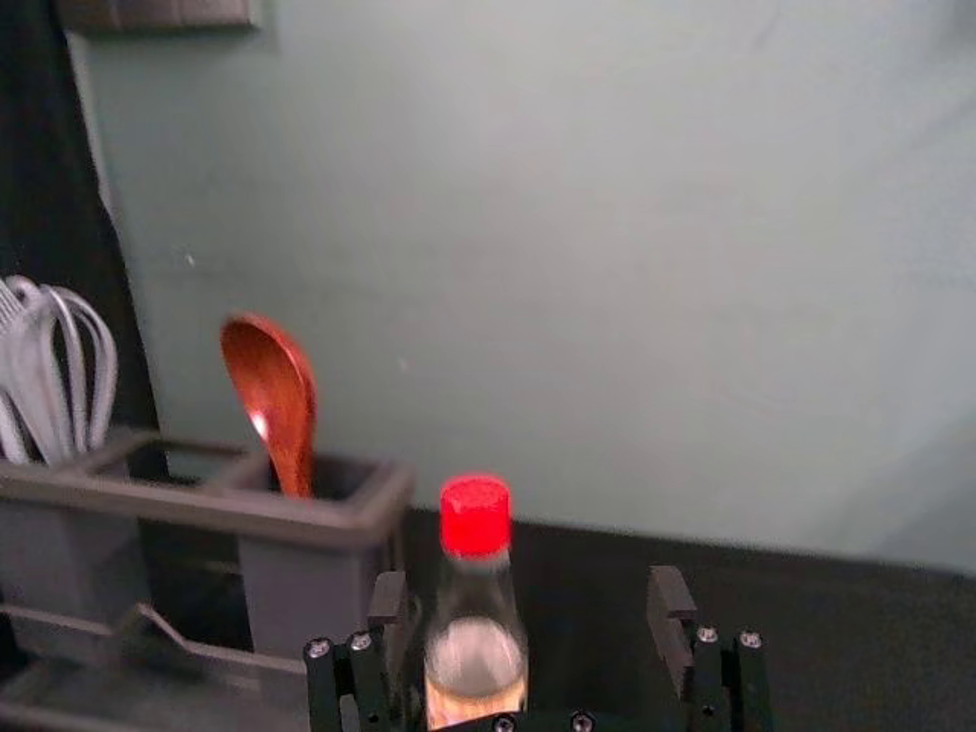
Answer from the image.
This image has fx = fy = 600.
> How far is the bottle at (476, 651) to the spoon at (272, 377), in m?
About 0.157 m.
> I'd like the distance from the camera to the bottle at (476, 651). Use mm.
Estimated at 253 mm.
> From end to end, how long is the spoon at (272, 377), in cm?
Best guess, 7.8 cm.
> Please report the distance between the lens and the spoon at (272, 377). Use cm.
I'd estimate 28.9 cm.
